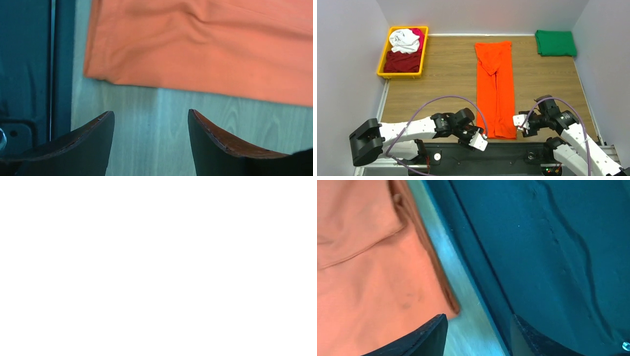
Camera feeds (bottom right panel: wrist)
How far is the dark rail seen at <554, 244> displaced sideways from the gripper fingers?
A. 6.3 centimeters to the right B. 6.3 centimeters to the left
A
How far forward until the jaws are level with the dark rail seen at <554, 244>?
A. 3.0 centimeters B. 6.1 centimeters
B
